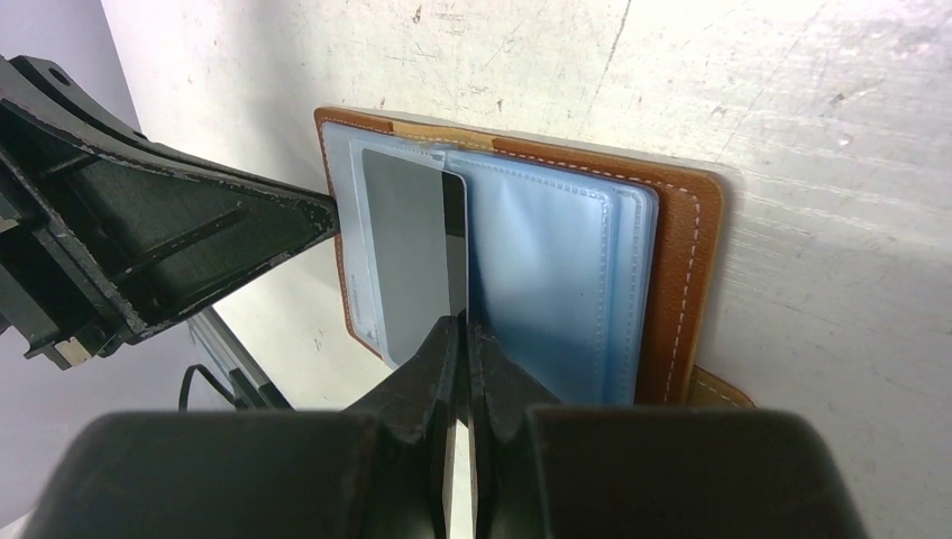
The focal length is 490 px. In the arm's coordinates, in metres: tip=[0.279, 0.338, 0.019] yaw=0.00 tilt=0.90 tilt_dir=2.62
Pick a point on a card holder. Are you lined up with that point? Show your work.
Card holder: pixel (673, 382)
Spot straight below the gripper: (488, 315)
Offset right in the picture ≈ 0.062 m
Offset up in the picture ≈ 0.014 m, ignoring height (the point only appears below the landing spot because of the viewpoint)
Picture right, in the arm's axes = (cos(yaw), sin(yaw)) = (cos(0.00), sin(0.00)) = (1.000, 0.000)
Picture up, in the arm's axes = (-sin(yaw), cos(yaw)) = (0.000, 1.000)
Move = offset right * picture right + offset up * picture up = 0.062 * (1.000, 0.000) + 0.014 * (0.000, 1.000) = (0.062, 0.014) m
Target = tip + move = (0.279, 0.338) + (0.062, 0.014) = (0.341, 0.352) m
Length of the move = sqrt(0.062^2 + 0.014^2) = 0.064 m
Lined up (within 0.02 m)? 0.064 >= 0.02, so no
